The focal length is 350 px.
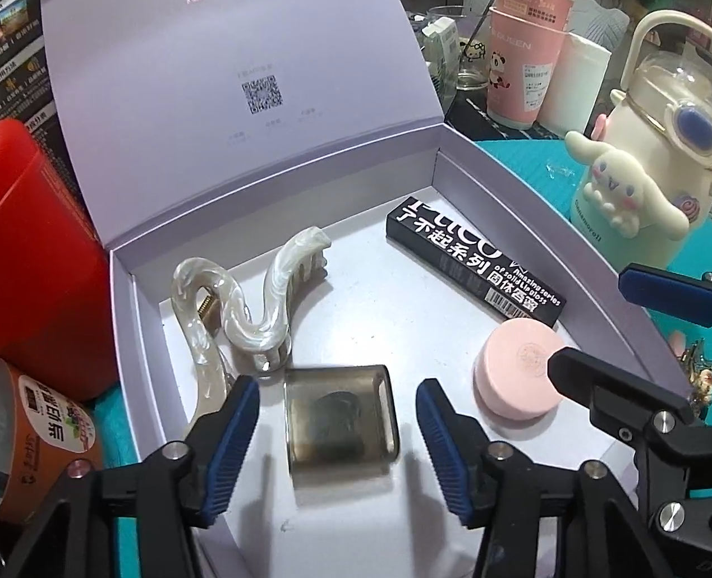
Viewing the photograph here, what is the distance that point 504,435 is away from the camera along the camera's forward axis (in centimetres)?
14.8

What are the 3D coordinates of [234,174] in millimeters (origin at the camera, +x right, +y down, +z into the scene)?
(-63, -60, 165)

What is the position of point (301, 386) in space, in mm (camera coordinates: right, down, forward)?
(-21, 38, 131)

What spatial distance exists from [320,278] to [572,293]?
147mm

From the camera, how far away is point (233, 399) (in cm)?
9.7

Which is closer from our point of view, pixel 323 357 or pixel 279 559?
pixel 279 559

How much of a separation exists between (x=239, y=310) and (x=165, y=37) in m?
0.15

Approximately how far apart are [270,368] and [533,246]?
0.16m

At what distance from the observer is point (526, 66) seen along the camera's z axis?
0.26m

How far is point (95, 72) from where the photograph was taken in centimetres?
11.6

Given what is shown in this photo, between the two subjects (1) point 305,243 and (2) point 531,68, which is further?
(2) point 531,68

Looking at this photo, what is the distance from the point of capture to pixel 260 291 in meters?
0.20

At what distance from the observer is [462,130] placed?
320 millimetres

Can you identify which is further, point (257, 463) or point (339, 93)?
point (339, 93)

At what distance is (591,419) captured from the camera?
8.3 cm

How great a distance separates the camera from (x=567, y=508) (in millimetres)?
61

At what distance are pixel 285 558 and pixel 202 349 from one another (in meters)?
0.10

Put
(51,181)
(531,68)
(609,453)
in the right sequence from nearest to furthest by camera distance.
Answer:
(51,181) < (609,453) < (531,68)

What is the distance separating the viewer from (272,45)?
151mm

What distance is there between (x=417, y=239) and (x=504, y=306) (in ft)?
0.21

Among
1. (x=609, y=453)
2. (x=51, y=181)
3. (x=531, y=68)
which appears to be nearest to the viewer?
(x=51, y=181)

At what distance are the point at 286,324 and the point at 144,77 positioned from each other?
151 mm

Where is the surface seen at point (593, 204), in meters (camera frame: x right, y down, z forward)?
(0.148, -0.052, 0.171)
